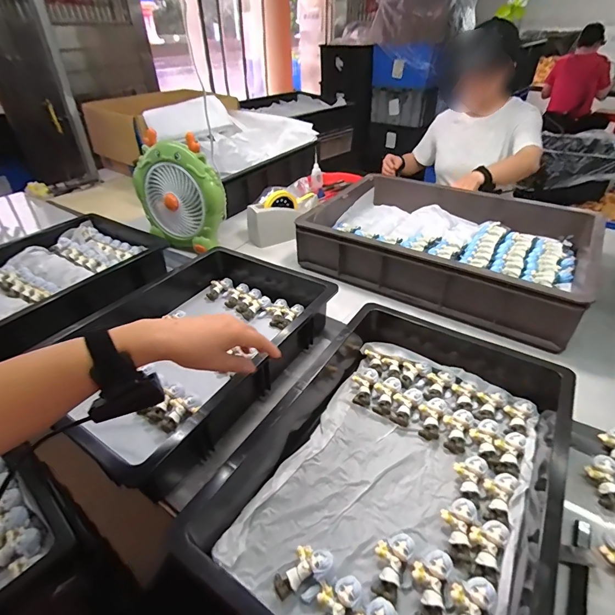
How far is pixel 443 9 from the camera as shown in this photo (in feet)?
5.86

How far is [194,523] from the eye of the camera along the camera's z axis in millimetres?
389

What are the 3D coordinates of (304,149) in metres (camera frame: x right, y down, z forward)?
(-0.010, -0.549, 1.280)

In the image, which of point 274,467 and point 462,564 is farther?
point 274,467

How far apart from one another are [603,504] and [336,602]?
1.063ft

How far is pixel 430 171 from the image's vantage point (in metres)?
1.42

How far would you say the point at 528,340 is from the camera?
623 mm

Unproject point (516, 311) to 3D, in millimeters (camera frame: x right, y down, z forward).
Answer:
(346, 6, 611)

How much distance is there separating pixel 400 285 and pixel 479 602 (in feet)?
1.74

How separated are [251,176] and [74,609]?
1087 millimetres

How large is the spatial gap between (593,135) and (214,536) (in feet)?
7.54

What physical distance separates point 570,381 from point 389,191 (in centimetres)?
73.0

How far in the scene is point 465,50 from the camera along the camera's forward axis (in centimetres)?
102.9

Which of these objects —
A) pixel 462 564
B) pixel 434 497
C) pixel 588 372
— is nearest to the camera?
pixel 462 564

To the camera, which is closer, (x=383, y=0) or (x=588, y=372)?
(x=588, y=372)

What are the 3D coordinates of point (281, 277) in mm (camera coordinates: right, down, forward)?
(-55, -63, 771)

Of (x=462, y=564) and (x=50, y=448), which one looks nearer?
(x=462, y=564)

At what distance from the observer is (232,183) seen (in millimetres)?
1135

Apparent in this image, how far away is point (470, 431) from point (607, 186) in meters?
1.78

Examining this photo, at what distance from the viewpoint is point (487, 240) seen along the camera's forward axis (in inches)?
31.79

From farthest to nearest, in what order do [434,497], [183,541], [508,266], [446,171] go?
[446,171]
[508,266]
[434,497]
[183,541]

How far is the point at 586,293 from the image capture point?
0.55 metres

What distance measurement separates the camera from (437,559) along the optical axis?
0.36 m
